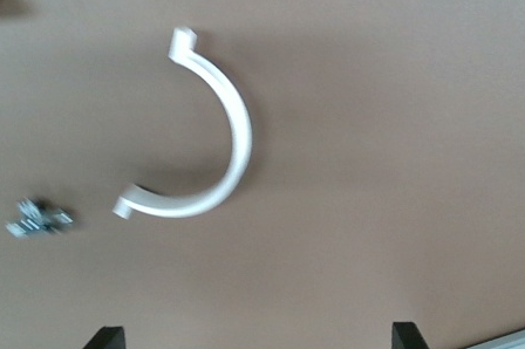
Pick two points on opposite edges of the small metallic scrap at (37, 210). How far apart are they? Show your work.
Real size ≈ 3.5 cm
Edge pixels: (36, 199), (41, 233)
Size in pixels = √((41 - 36)² + (233 - 199)²) = 34 px
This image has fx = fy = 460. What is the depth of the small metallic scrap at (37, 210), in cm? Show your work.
Distance from the camera = focal length · real size / size in pixels = 460 · 3.5 / 34 = 47.4 cm
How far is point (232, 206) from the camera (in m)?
0.446
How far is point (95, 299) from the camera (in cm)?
51.5
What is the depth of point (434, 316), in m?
0.461
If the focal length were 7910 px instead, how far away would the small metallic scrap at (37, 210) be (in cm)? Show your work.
Distance from the camera = focal length · real size / size in pixels = 7910 · 3.5 / 34 = 814.3 cm
